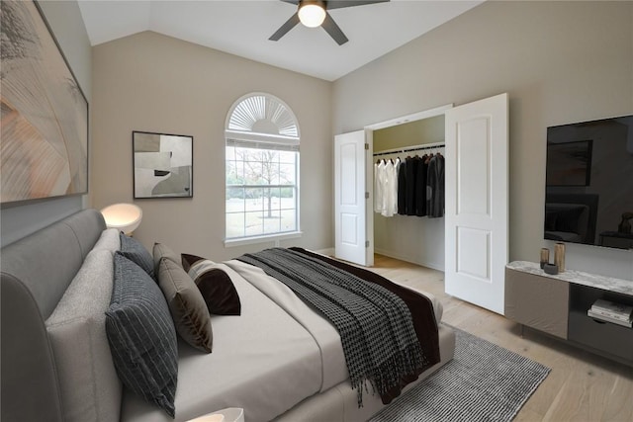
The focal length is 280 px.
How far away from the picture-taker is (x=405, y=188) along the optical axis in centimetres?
405

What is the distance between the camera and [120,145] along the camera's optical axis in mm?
3016

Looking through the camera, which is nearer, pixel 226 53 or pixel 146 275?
pixel 146 275

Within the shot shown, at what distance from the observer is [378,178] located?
173 inches

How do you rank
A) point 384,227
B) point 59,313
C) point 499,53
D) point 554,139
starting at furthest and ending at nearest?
point 384,227, point 499,53, point 554,139, point 59,313

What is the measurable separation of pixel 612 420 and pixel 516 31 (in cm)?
295

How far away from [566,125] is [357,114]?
259 centimetres

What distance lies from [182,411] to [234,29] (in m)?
3.54

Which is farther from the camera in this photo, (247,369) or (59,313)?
(247,369)

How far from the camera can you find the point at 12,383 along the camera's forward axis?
2.00ft

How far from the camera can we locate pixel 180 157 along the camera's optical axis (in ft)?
11.0

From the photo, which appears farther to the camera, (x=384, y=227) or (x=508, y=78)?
(x=384, y=227)

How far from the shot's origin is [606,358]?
1929 mm

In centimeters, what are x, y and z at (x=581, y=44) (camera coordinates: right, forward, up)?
(207, 216, 130)

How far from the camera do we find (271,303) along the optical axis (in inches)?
63.4

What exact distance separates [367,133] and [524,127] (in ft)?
6.34

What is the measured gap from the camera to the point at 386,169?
429 centimetres

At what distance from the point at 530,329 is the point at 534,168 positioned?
4.54 ft

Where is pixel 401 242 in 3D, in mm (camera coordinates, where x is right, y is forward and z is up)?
(1410, 4598, -528)

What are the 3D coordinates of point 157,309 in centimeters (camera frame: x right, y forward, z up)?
(-58, 101, -36)

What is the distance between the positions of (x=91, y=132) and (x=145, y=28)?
1.32 meters

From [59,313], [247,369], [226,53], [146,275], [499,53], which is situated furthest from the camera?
[226,53]

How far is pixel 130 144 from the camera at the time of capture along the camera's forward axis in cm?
307
